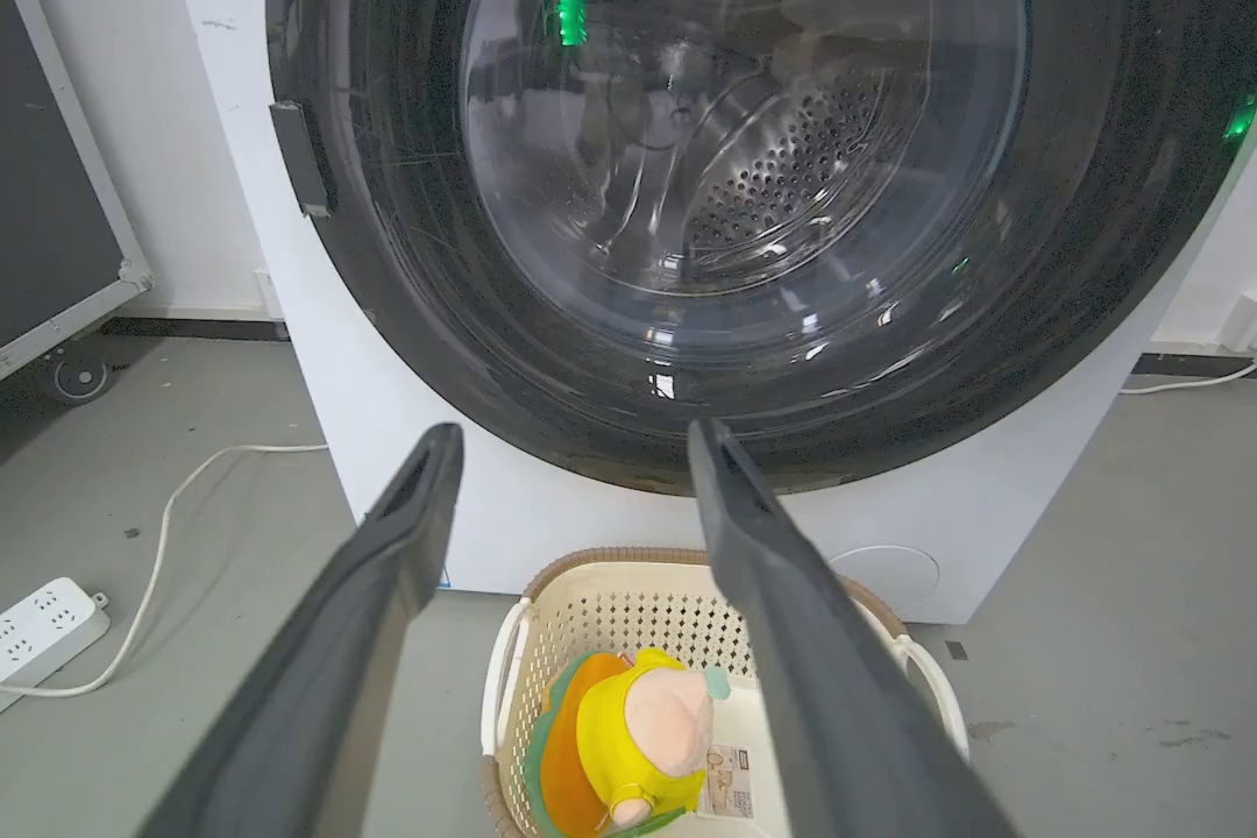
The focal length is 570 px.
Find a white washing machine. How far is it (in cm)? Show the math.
Position in the image: (810, 219)
Opposite edges: (284, 311), (1162, 311)
Apparent size = 1162 - 284 = 878 px
Real size ≈ 59.6 cm
Depth = focal length · real size / apparent size = 570 · 59.6 / 878 = 38.7 cm
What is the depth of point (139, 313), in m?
1.115
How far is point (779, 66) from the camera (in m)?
0.327
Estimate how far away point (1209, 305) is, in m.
0.864
